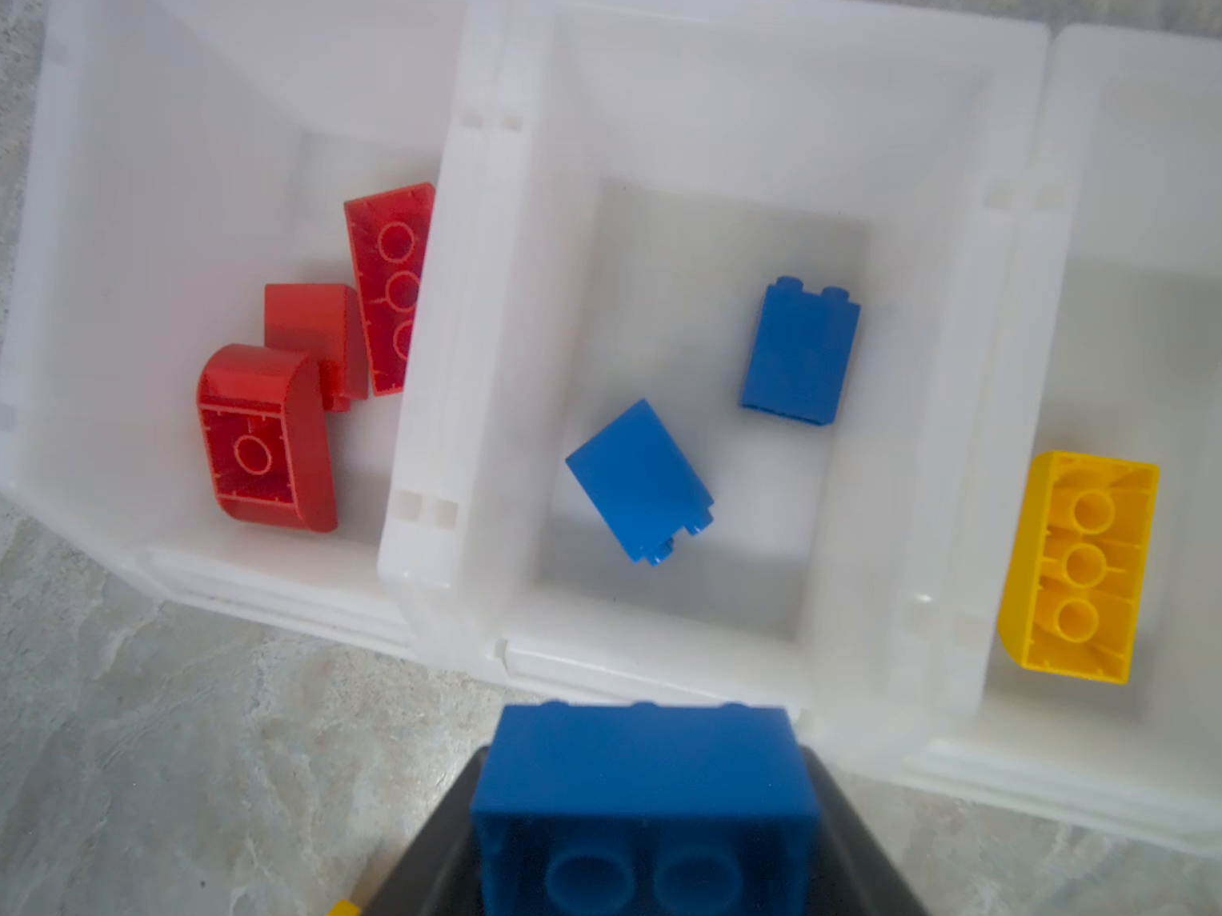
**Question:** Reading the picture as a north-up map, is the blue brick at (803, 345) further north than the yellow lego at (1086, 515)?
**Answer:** Yes.

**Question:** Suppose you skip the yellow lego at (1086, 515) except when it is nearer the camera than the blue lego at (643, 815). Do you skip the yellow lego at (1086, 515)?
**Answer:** Yes.

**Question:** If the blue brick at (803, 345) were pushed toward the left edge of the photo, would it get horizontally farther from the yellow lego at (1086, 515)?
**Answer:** Yes.

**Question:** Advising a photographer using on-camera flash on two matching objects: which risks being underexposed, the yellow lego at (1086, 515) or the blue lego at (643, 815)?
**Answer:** The yellow lego.

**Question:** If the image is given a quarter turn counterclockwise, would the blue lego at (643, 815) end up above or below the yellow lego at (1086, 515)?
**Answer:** Below.

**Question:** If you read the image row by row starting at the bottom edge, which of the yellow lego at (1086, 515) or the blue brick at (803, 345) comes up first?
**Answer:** The yellow lego.

